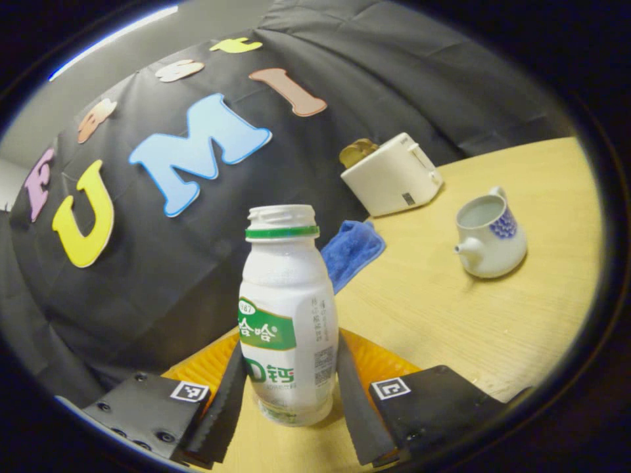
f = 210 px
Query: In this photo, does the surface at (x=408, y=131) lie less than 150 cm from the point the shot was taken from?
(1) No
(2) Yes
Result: 2
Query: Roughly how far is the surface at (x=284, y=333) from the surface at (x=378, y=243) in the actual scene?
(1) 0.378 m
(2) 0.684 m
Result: 1
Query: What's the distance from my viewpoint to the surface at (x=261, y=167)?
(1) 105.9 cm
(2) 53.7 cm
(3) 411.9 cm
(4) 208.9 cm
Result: 2
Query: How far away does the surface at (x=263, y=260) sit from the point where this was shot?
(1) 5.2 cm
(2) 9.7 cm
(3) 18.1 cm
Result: 2
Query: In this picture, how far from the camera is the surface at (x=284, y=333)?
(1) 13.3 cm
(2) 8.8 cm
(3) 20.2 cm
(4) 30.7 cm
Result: 2
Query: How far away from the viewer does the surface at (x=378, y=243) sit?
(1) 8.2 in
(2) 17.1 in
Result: 2
